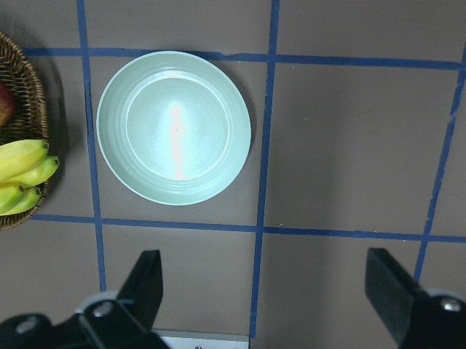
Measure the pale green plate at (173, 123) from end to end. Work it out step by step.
True span: about 19.8 cm
Opposite edges: (117, 72), (229, 184)
Span in the image = sqrt((229 - 117)^2 + (184 - 72)^2) = 158 px
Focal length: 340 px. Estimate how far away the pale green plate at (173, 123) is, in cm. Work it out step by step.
Depth = focal length * true span / span in the image = 340 * 19.8 / 158 = 42.6 cm
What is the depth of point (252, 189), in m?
0.48
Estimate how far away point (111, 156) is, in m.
0.45
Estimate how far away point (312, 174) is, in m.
0.47
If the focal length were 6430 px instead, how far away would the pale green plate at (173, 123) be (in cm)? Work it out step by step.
Depth = focal length * true span / span in the image = 6430 * 19.8 / 158 = 805.8 cm
